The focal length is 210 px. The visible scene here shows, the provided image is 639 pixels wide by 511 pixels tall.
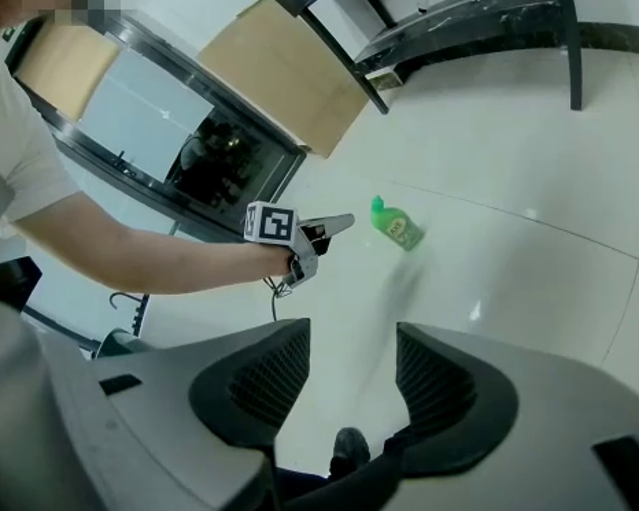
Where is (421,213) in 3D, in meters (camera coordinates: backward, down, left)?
(-0.618, -0.136, -0.336)

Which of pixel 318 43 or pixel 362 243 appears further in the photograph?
pixel 318 43

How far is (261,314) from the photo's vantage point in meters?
1.19

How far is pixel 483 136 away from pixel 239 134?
59.13 inches

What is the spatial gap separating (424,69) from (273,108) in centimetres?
97.1

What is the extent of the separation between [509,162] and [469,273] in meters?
0.37

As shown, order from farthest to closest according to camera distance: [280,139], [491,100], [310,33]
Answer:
[280,139]
[310,33]
[491,100]

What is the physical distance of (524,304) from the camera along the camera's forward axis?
32.8cm

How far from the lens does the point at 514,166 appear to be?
0.40 m

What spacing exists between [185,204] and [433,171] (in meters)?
1.59

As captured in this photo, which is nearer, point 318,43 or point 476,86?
point 476,86

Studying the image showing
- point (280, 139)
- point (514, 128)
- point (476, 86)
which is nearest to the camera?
point (514, 128)

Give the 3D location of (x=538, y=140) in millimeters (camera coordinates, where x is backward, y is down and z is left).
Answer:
(-342, -322, -639)

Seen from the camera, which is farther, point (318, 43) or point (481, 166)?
point (318, 43)

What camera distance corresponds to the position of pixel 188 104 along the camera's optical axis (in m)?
1.09

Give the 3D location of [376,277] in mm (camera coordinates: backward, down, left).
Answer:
(-683, 77, -189)

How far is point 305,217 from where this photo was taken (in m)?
1.20

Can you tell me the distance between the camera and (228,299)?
111.9 centimetres

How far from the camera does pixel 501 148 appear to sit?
0.44m

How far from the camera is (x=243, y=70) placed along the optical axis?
858 millimetres

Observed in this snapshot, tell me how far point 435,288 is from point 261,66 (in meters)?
1.37

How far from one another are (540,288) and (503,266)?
10.3 cm

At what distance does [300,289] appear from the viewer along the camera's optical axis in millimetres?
986
